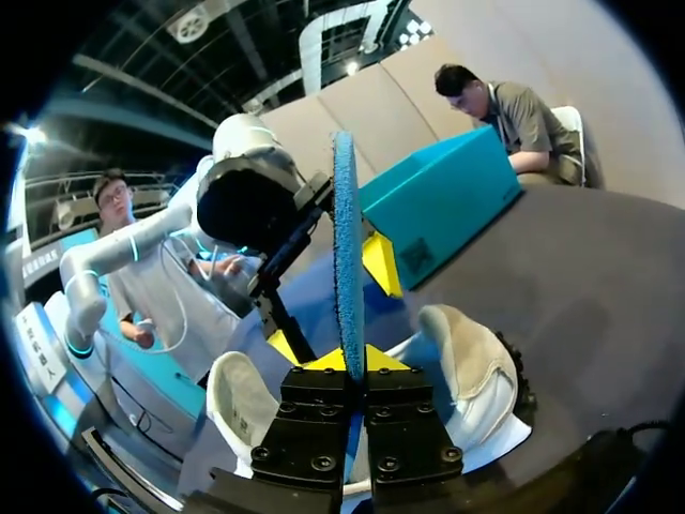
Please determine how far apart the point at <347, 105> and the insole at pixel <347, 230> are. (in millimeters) A straight line from the point at <347, 105> to the insole at pixel <347, 230> would be 2334 millimeters long.
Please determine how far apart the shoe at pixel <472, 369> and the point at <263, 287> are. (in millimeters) A straight line from the shoe at pixel <472, 369> to the point at <263, 287> would be 179 millimeters long.
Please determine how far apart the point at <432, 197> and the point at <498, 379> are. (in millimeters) A straight line from the point at <432, 197> to the point at <498, 379> would be 274 millimeters long.
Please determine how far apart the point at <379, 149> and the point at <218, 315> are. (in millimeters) A straight line from the point at <379, 149> to the point at <218, 315> would be 1966 millimeters long.
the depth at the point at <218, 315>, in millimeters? From the lens, the point at <218, 315> is about 834 millimeters away.
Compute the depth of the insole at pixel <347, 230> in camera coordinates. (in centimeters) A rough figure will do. The depth of the insole at pixel <347, 230> is 7 centimeters.
